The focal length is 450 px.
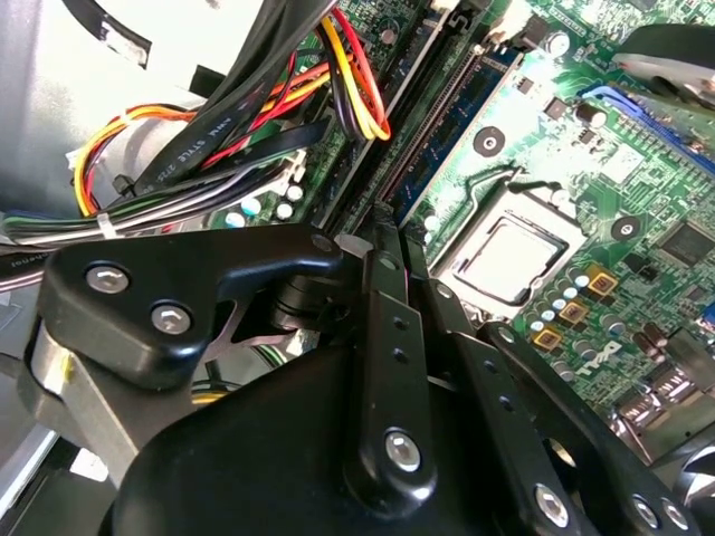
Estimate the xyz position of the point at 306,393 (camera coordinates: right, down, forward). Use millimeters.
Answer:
(-8, 22, 75)

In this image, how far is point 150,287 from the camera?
0.075m

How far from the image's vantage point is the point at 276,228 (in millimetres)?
111

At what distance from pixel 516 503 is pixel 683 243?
0.590 feet

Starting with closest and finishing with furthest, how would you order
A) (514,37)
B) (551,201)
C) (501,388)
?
1. (501,388)
2. (514,37)
3. (551,201)

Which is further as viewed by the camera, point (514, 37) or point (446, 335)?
point (514, 37)

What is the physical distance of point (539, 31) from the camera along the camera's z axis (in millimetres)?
133

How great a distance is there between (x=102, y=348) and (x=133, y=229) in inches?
2.20

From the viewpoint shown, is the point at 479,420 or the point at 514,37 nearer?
the point at 479,420

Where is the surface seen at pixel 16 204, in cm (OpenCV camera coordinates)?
(-15.6, -2.8, 20.1)

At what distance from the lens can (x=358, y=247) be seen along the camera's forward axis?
0.440 ft

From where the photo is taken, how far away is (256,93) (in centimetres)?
10.0

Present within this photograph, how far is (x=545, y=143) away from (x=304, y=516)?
6.22 inches

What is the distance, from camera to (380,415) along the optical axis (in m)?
0.068

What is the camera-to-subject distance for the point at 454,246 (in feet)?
0.617

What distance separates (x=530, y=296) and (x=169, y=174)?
0.513ft

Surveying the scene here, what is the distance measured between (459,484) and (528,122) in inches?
5.38

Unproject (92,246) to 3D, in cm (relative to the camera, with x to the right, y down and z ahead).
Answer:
(-4.5, -0.3, 7.6)

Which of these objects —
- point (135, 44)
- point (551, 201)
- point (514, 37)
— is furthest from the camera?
point (551, 201)

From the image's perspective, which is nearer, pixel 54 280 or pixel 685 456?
pixel 54 280

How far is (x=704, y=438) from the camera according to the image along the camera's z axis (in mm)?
181

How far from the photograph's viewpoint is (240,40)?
16.1cm

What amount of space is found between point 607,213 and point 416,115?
3.66 inches
